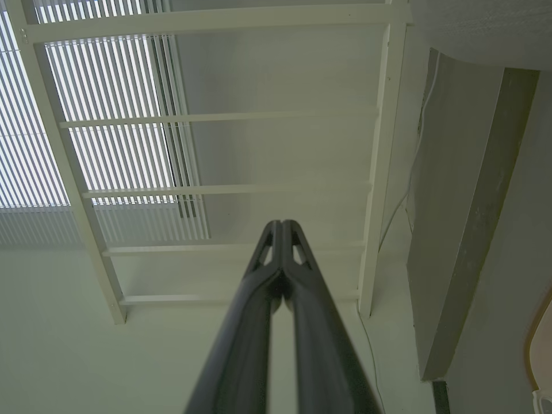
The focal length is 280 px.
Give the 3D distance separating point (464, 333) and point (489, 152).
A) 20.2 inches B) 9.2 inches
A
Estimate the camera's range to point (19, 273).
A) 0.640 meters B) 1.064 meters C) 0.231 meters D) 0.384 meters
B
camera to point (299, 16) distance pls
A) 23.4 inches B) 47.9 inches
A
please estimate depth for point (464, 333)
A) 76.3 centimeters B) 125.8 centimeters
A
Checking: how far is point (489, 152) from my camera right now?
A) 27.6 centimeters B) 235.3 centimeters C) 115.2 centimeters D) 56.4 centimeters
D
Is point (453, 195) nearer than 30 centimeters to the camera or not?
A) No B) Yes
A
